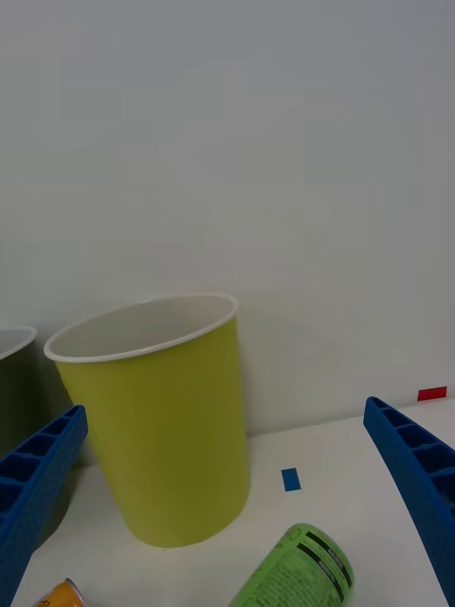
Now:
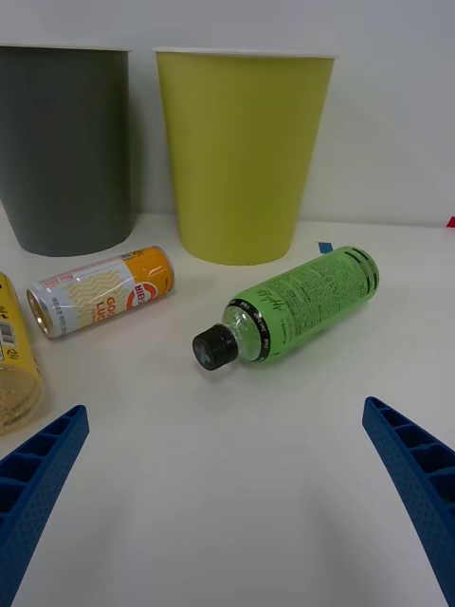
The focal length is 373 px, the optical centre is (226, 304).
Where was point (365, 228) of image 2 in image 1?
[332, 429]
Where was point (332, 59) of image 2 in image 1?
[232, 319]
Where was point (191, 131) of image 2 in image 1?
[98, 422]
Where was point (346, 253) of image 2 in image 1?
[300, 548]
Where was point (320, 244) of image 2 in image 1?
[284, 472]
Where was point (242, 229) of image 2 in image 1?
[181, 506]
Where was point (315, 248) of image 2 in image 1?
[279, 482]
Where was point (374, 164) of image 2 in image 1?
[320, 364]
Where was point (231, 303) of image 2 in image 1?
out of view
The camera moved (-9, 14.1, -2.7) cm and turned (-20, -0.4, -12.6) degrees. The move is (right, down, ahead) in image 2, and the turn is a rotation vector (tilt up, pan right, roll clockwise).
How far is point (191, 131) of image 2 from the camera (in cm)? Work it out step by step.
In image 1: (98, 422)
Lens distortion: small
With the camera's turn undone = (98, 422) rotated by (20, 0.4, 12.6) degrees = (97, 260)
Disparity in y = 260 - 131 = 129 px
Pixels from centre = 260 - 304 = -44 px
Depth = (focal length * move down - pixels from centre * move ahead) / disparity = (373 * 14.1 - (-44) * (-2.7)) / 129 = (5259.3 - 118.8) / 129 = 5140.5 / 129 = 39.8 cm
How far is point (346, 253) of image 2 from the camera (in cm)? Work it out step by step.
In image 1: (300, 548)
Lens distortion: small
With the camera's turn undone = (300, 548) rotated by (20, 0.4, 12.6) degrees = (258, 401)
Disparity in y = 401 - 253 = 148 px
Pixels from centre = 401 - 304 = 97 px
Depth = (focal length * move down - pixels from centre * move ahead) / disparity = (373 * 14.1 - 97 * (-2.7)) / 148 = (5259.3 - (-261.9)) / 148 = 5521.2 / 148 = 37.3 cm
